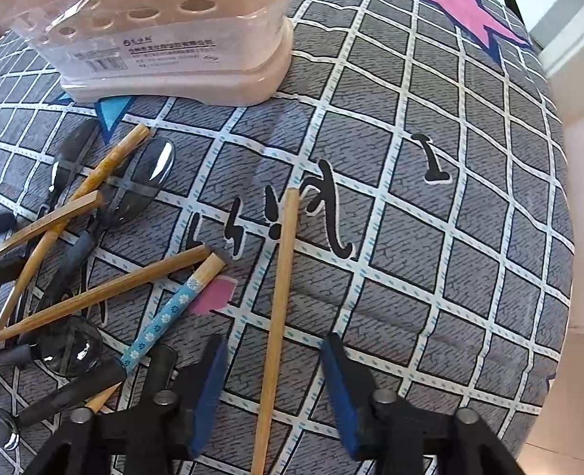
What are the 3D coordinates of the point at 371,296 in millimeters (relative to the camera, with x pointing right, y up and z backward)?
(36, -26, -126)

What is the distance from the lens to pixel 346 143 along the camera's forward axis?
14.2 cm

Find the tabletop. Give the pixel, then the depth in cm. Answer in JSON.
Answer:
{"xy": [445, 241], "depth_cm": 13.5}

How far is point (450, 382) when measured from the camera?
119mm

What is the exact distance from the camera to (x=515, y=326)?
126 mm

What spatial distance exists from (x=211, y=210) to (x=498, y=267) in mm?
158

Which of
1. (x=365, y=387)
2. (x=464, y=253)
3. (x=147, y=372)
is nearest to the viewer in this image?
(x=365, y=387)

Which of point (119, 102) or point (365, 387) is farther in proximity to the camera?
point (119, 102)

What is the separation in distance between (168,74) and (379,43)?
0.140m

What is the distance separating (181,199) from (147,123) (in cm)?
5.7

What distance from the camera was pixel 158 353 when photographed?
11.4cm

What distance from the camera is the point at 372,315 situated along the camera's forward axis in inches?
4.92

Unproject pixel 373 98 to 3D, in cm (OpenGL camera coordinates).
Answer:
(4.8, 8.2, -15.1)

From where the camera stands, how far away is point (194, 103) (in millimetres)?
146

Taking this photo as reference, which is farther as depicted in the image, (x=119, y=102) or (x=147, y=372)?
(x=119, y=102)

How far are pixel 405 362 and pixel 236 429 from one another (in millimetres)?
86

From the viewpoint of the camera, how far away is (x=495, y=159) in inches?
5.86

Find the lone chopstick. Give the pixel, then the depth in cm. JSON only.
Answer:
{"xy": [280, 307], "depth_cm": 12.0}

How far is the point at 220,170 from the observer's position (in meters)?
0.135
